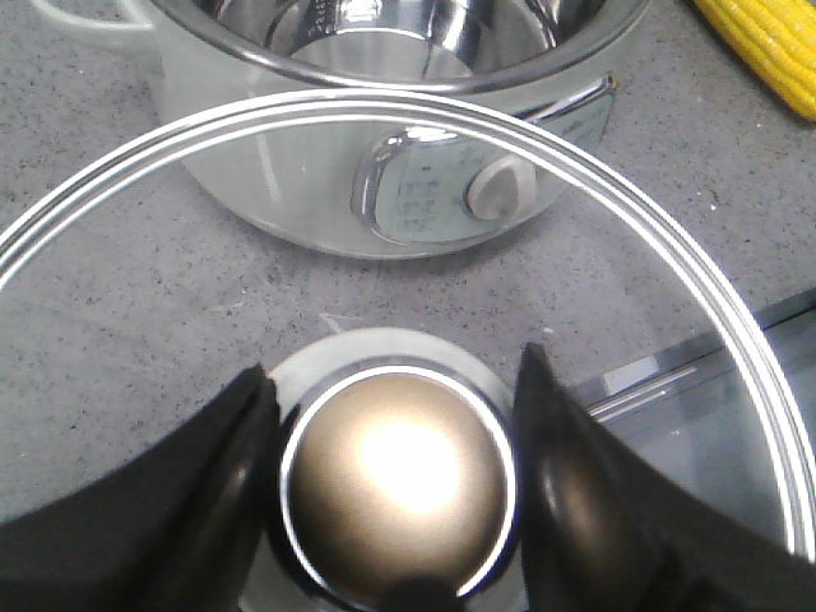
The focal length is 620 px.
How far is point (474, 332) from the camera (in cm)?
32.3
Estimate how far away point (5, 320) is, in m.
0.31
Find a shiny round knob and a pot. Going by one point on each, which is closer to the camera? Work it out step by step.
Shiny round knob: pixel (398, 477), depth: about 10.1 cm
Pot: pixel (539, 63), depth: about 23.0 cm
Compare the depths: 10.1 < 23.0
Closer to the camera: shiny round knob
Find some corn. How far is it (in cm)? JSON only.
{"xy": [772, 32], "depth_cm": 41.8}
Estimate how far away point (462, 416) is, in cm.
10.6
